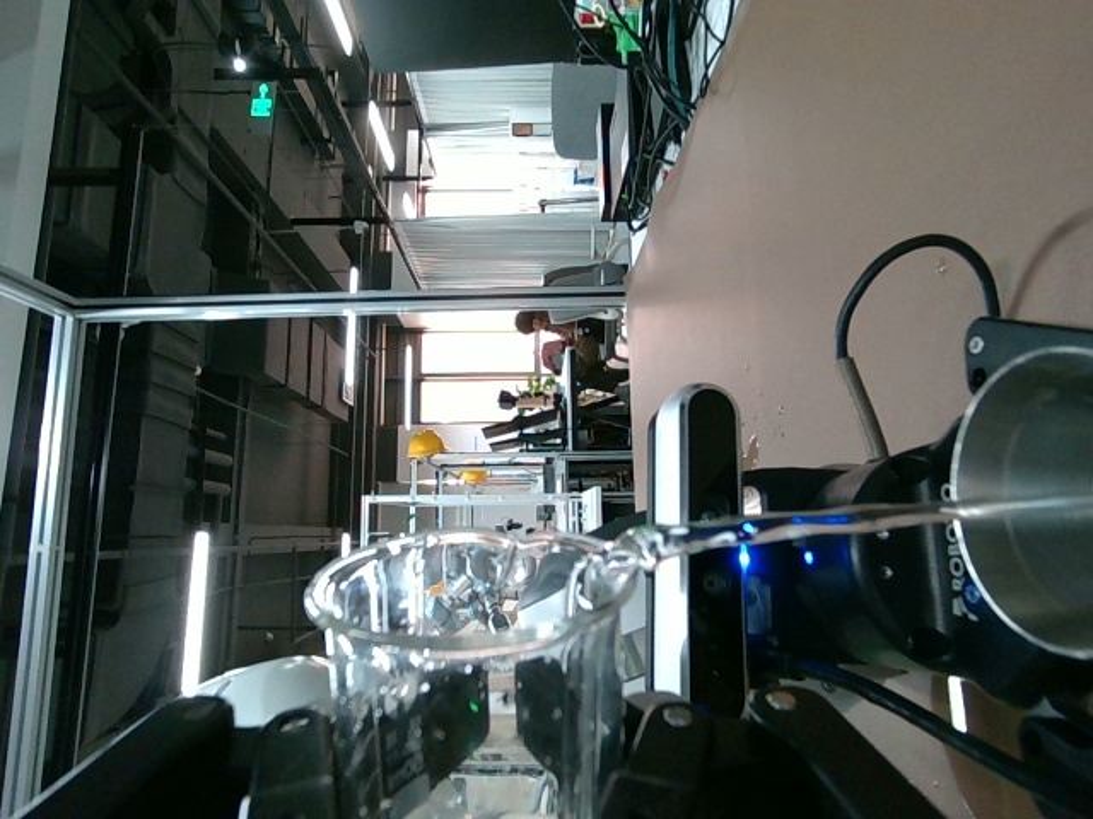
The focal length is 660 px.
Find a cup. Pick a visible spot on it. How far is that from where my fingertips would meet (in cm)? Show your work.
Where the fingertips would meet: pixel (507, 652), depth ~ 16.4 cm
Cup: pixel (475, 652), depth ~ 9.4 cm
Ahead = object depth - fingertip depth = 9.4 - 16.4 = -7.0 cm
Right of the fingertips ~ 0.0 cm
Down from the fingertips ~ -2.5 cm
Total distance = sqrt(ahead**2 + right**2 + down**2) = sqrt((-7.0)**2 + 0.0**2 + (-2.5)**2) = 7.4 cm
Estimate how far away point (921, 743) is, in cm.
34.0
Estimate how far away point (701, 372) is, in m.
0.791
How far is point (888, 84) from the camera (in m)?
0.367
